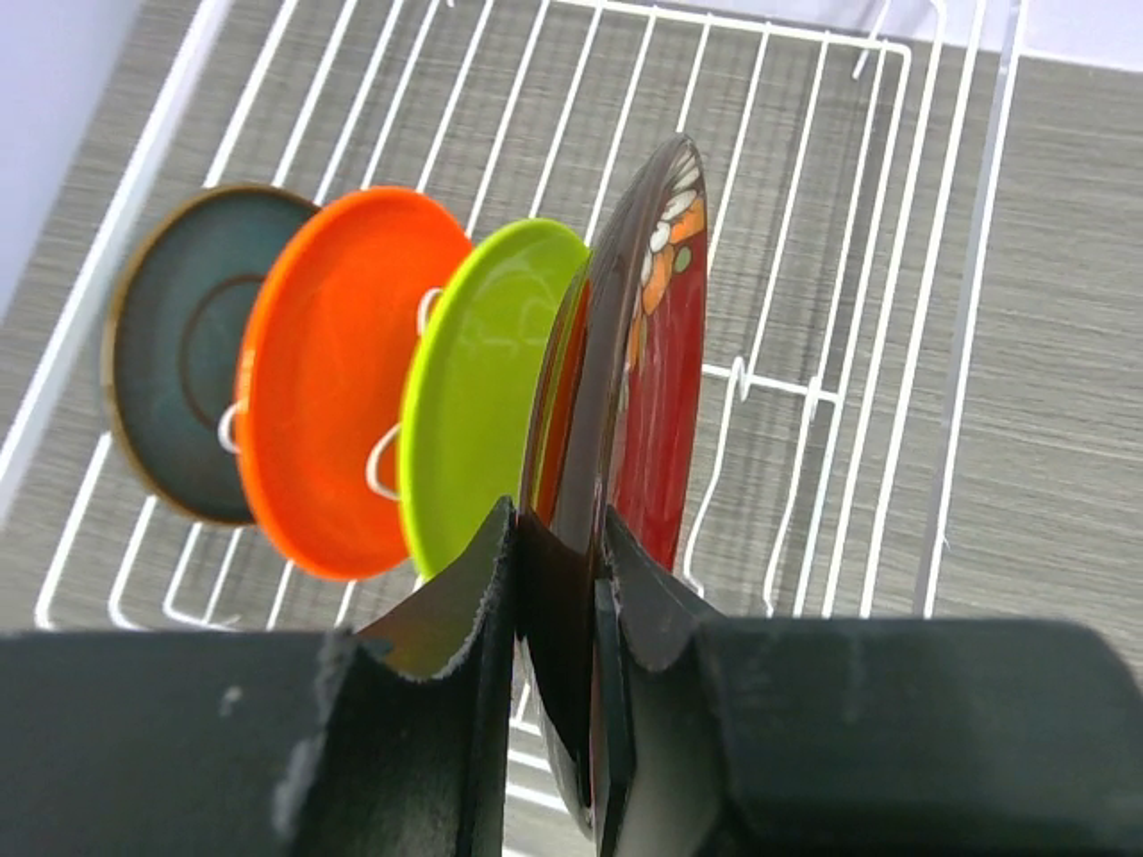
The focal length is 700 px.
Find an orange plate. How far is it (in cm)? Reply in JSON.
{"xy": [331, 331], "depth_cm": 24.9}
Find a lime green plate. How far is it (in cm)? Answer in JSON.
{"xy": [470, 384], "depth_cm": 23.3}
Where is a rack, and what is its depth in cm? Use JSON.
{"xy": [490, 106], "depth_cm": 38.4}
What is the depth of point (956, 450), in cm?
32.6
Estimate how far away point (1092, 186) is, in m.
0.348
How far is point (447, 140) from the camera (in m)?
0.382
